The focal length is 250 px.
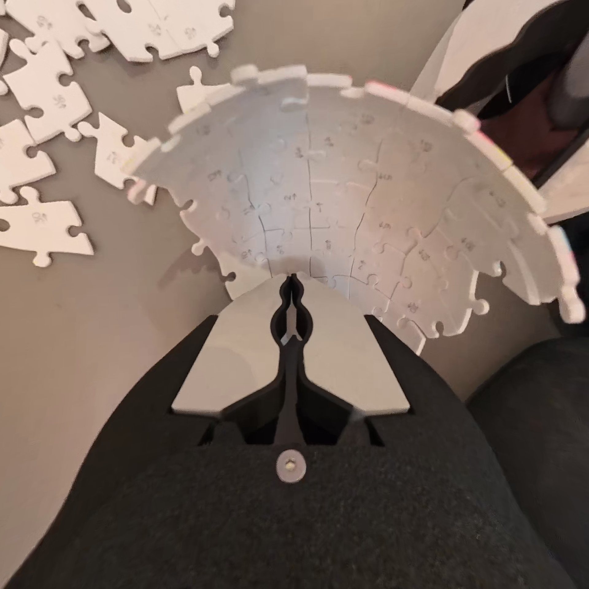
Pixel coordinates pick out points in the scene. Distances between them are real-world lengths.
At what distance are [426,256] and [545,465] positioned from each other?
0.189 meters

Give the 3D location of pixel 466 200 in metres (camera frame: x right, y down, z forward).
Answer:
(0.050, -0.027, 0.071)

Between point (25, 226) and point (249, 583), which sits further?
point (25, 226)

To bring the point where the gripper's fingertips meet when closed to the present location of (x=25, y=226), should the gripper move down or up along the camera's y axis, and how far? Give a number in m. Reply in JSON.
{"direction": "up", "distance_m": 0.021}

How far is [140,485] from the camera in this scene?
0.046 metres

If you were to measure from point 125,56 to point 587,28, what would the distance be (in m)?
0.180

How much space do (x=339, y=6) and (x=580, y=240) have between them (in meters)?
0.257

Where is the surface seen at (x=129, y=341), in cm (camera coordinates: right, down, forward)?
(-8.6, 2.5, 12.9)

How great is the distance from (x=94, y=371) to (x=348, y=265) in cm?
13.9

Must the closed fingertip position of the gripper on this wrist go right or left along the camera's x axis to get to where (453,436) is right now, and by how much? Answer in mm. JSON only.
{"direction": "right", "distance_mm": 38}

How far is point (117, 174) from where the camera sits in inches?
4.64

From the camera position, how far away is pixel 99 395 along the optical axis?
0.418ft

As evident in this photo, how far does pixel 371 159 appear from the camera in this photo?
0.079m

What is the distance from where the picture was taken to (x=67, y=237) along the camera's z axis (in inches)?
4.53

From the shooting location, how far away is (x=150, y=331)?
0.131 metres

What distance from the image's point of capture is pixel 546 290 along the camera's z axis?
6.6cm

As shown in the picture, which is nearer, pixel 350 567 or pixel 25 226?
pixel 350 567

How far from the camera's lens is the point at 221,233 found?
0.333ft

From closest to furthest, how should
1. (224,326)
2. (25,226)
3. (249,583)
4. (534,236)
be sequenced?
(249,583) < (534,236) < (224,326) < (25,226)

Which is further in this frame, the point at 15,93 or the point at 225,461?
the point at 15,93

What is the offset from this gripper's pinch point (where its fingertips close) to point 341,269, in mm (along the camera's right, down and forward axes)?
(24, -3, -21)

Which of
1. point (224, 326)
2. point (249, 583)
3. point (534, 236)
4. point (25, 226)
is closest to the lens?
point (249, 583)

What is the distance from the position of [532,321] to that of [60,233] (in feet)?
1.086

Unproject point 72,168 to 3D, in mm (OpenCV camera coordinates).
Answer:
(-103, -59, 115)

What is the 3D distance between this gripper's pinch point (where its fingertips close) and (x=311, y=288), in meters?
0.034

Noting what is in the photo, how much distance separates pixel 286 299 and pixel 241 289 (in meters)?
0.031

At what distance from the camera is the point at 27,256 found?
113mm
